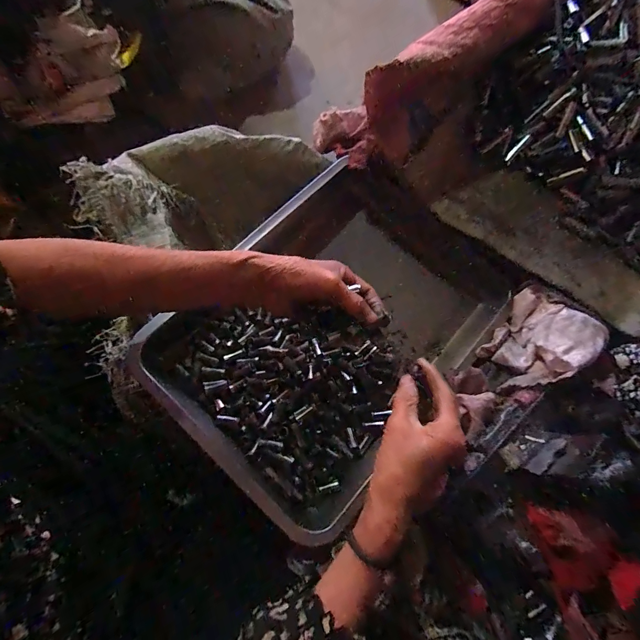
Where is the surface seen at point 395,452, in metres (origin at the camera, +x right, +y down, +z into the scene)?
(0.060, 0.105, 0.287)

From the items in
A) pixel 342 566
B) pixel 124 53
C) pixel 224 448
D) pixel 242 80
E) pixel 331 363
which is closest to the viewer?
pixel 342 566

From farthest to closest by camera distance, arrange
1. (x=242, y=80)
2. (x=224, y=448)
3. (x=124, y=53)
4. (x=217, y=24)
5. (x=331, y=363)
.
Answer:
(x=242, y=80), (x=217, y=24), (x=124, y=53), (x=331, y=363), (x=224, y=448)

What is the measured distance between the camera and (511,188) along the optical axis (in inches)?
17.34

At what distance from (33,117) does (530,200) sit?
1031 mm

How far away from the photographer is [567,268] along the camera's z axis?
40.1 centimetres

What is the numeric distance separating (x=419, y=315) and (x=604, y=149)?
10.79 inches

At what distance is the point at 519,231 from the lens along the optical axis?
424 millimetres

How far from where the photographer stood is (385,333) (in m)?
0.440

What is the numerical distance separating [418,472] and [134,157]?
0.480 m

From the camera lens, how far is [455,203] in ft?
1.413

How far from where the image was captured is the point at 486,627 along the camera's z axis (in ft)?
1.021

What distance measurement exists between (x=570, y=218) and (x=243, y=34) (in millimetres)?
958

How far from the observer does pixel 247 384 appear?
1.284 ft

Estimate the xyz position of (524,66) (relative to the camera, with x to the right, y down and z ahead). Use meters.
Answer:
(0.240, -0.297, 0.424)

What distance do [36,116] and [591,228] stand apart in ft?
3.602

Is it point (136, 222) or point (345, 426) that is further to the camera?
point (136, 222)

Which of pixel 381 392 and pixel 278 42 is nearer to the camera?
pixel 381 392

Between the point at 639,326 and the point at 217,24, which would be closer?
the point at 639,326

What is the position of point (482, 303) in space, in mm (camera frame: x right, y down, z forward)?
(196, -20, 436)

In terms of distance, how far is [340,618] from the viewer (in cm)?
25.5

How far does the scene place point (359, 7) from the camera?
3.974 ft

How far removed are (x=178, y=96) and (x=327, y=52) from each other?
595 millimetres
